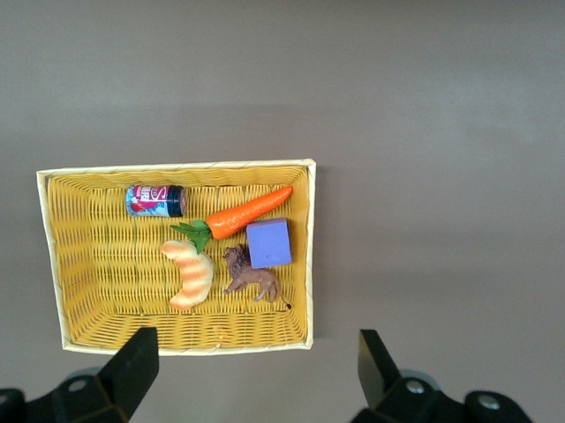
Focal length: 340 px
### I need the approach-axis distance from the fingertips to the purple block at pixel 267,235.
33.5 cm more.

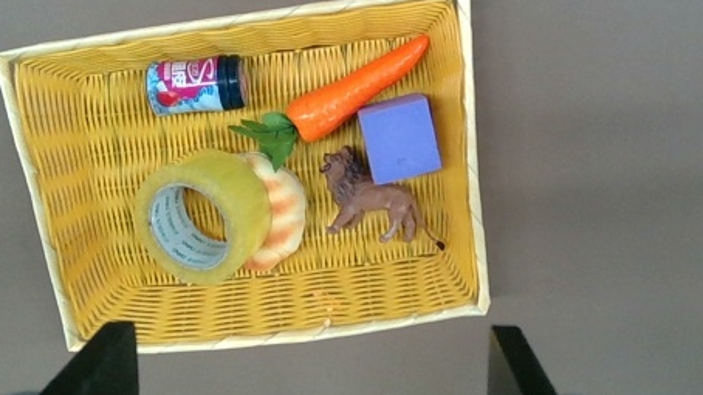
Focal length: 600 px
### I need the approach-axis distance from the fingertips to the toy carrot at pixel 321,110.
36.5 cm more.

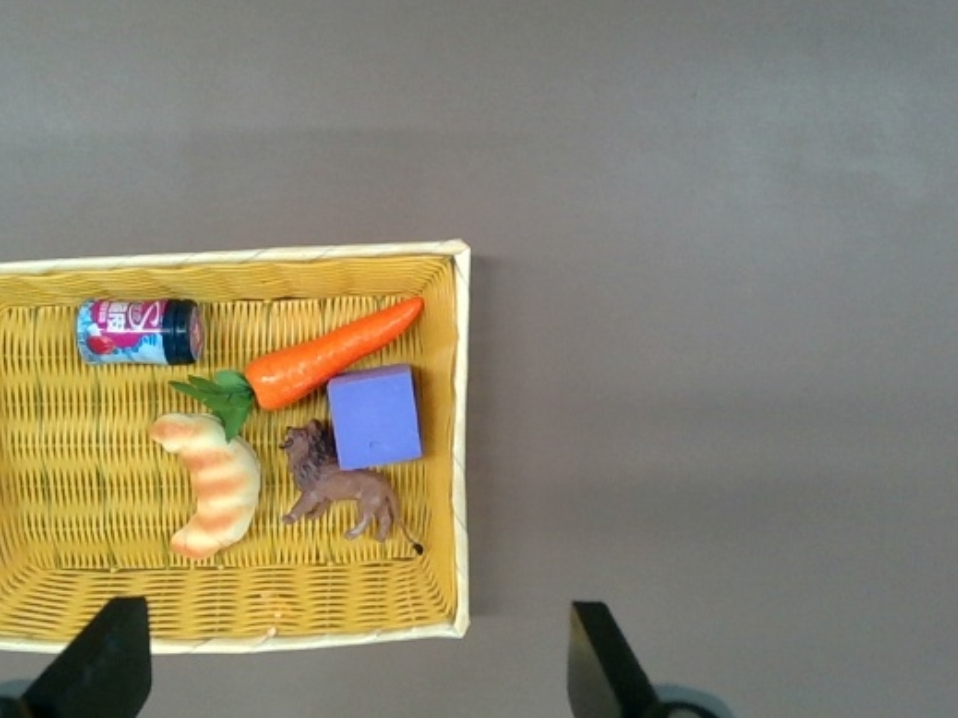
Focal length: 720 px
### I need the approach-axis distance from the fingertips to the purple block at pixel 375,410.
33.9 cm more.

